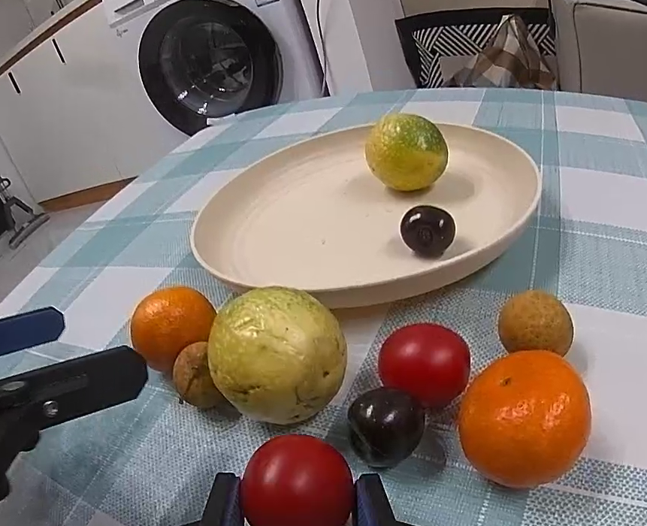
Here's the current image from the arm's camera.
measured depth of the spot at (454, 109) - 16.4 in
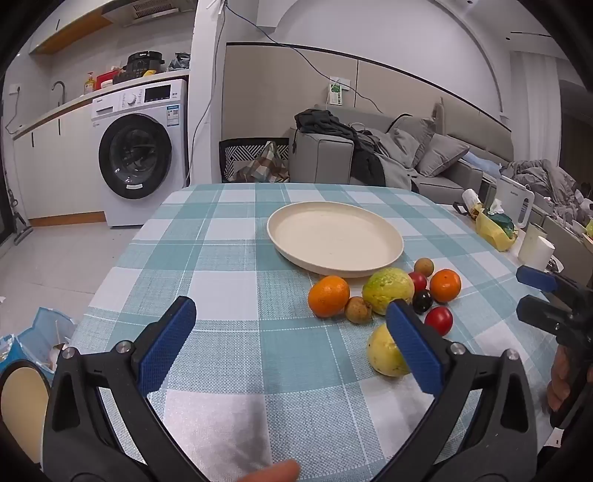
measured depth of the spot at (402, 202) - 20.8 in
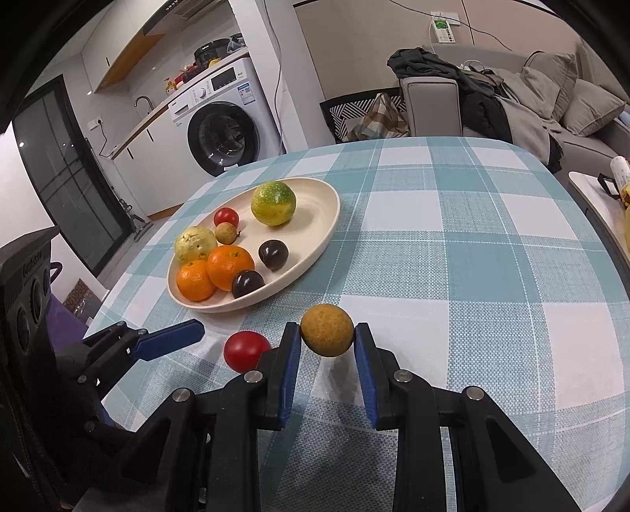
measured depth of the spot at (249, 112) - 38.5 in
